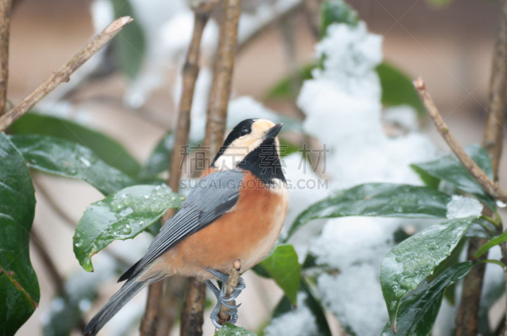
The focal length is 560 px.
Query: What's the spatial distance between the bare twig at pixel (229, 290) and the green leaf at pixel (378, 204)? [m] Round it. Digits only.
Result: 0.09
Query: Let me know the depth of the bare twig at pixel (229, 290). [m] Round it. Digits only.
Result: 0.25
